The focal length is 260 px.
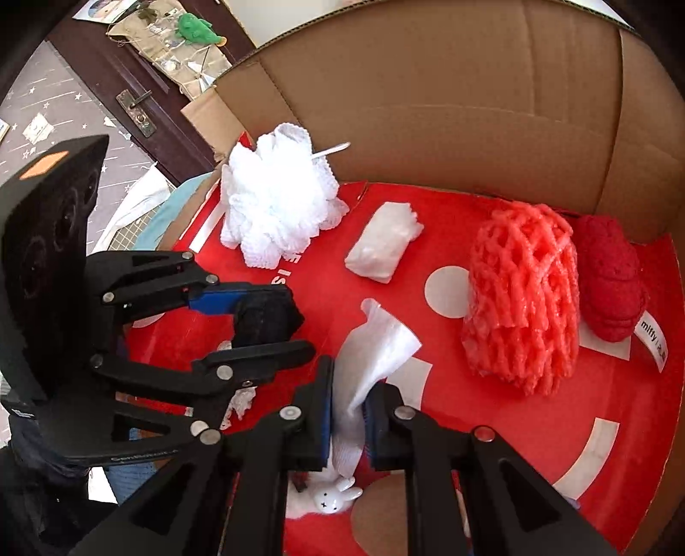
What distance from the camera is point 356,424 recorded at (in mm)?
94

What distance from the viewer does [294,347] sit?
12.3 cm

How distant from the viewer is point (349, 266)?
0.518 ft

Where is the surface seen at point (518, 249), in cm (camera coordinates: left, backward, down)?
(-6.2, -7.7, -1.7)

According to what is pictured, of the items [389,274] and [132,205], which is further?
[132,205]

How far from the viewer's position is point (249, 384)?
108 millimetres

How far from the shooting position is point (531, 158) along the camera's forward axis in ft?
0.344

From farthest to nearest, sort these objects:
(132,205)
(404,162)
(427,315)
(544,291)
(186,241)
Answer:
1. (132,205)
2. (186,241)
3. (404,162)
4. (427,315)
5. (544,291)

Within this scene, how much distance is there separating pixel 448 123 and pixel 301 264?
5.40 inches

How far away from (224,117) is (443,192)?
0.197 meters

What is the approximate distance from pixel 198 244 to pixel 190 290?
9.4 centimetres

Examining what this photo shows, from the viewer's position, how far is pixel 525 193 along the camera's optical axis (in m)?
0.128

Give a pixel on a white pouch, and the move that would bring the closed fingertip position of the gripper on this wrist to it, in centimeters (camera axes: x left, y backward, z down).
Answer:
(377, 347), offset (-1.0, 4.5, -2.0)

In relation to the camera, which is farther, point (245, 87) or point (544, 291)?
point (245, 87)

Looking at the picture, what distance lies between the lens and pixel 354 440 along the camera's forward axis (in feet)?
0.325

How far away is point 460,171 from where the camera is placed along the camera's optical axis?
0.473ft

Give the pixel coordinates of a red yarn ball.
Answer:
[610,273]

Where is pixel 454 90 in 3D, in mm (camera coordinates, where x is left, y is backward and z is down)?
(-58, -95, -107)

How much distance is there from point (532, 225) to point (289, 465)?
11.4cm
